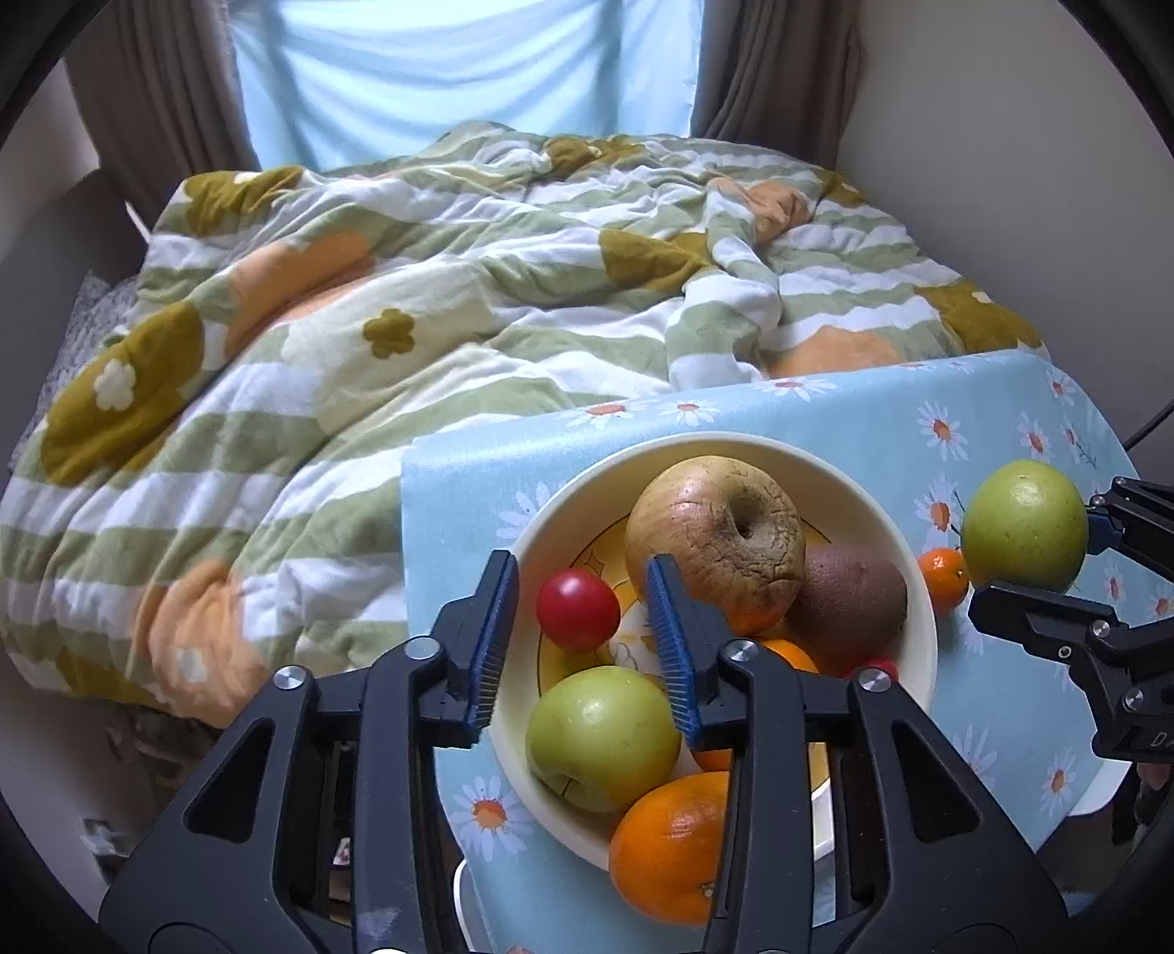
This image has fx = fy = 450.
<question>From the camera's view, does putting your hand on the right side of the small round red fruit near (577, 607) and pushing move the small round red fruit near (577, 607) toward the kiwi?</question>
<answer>no</answer>
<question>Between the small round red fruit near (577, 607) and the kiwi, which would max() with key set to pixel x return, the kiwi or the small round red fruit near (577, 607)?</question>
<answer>the kiwi</answer>
